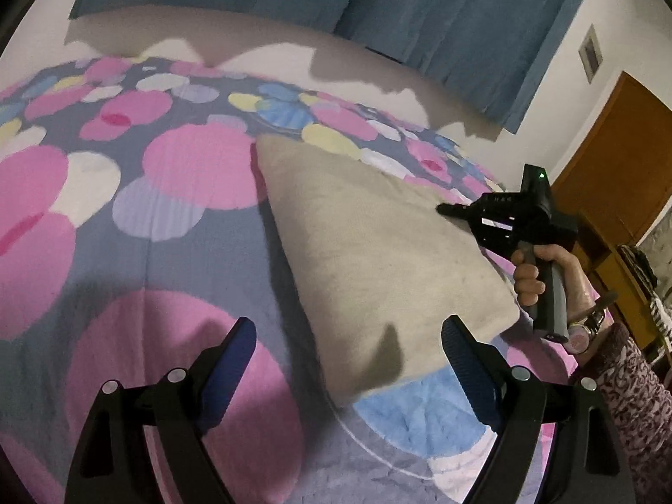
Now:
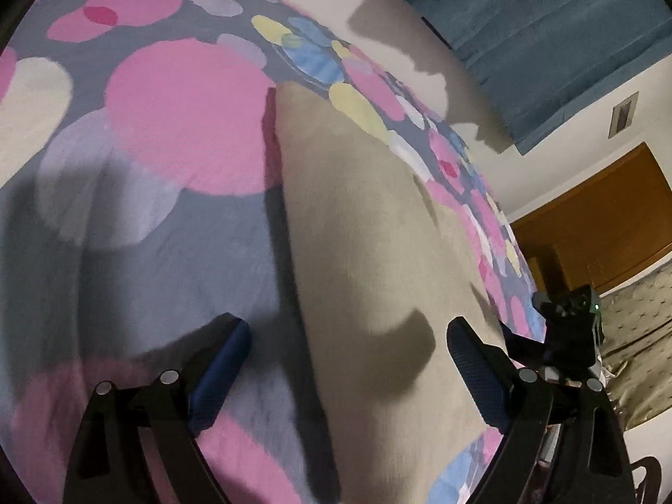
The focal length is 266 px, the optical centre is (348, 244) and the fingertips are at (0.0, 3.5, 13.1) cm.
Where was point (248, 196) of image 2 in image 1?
[247, 208]
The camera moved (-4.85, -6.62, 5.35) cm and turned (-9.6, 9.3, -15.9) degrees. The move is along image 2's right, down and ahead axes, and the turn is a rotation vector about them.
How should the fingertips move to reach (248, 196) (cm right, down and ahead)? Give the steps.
Match in image 1: (247, 208)
Lens distortion: small
With the camera's turn undone = (247, 208) rotated by (9.6, -9.3, 15.9) degrees = (210, 120)
Parallax in y = 120 - 196 = -76 px
Pixels from centre = 120 - 244 = -124 px
Depth = (focal length * move down - pixels from centre * move ahead) / parallax = (266 * (-6.62) - (-124) * 5.35) / (-76) = (-1760.92 - (-663.4)) / (-76) = -1097.52 / (-76) = 14.4 cm
Right of the camera ~ -5.8 cm
Down from the camera ~ -2.8 cm
Offset = (right, down, depth) - fingertips = (-5.8, -2.8, 14.4) - (0.0, 3.5, 13.1) = (-5.8, -6.3, 1.3) cm
Is that point where the fingertips would close? no
